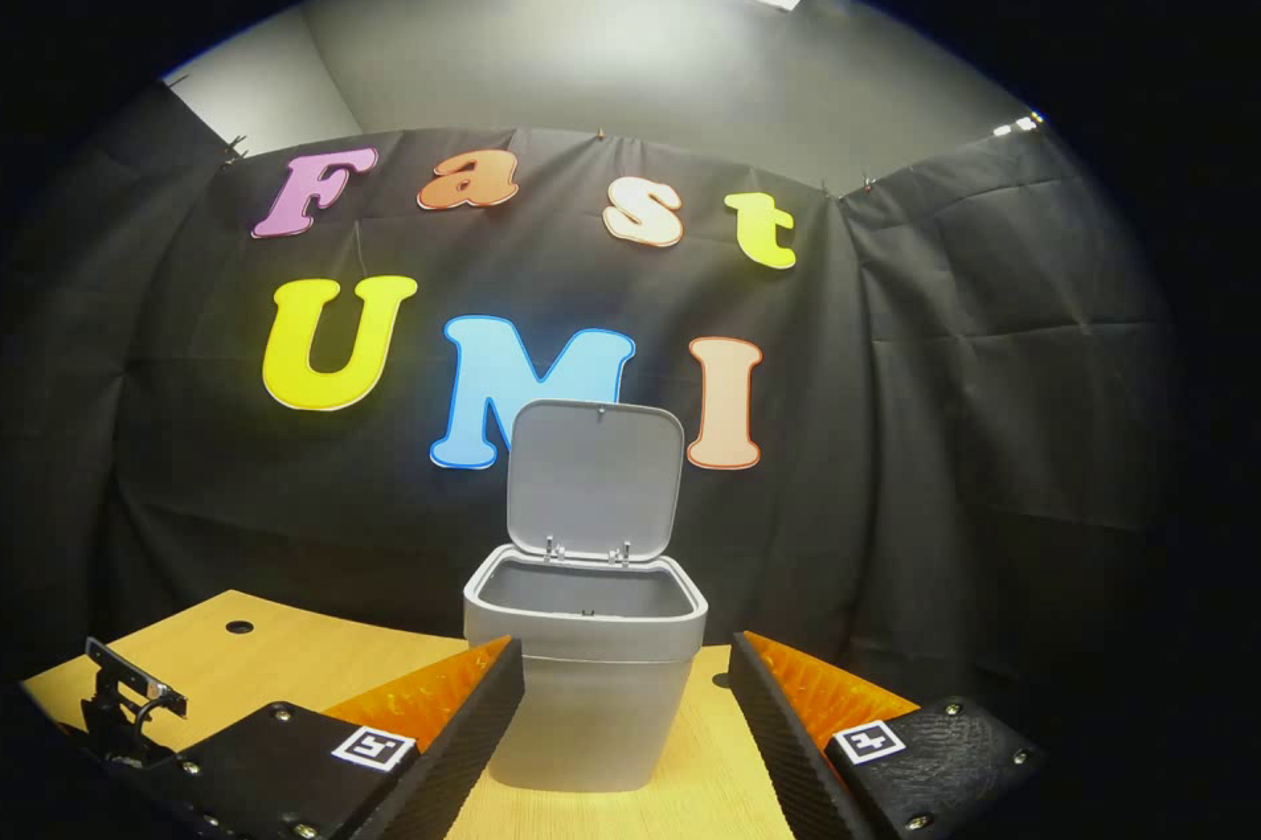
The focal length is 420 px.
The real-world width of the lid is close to 0.197 meters.
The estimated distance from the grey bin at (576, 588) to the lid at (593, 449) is 0.191 meters.
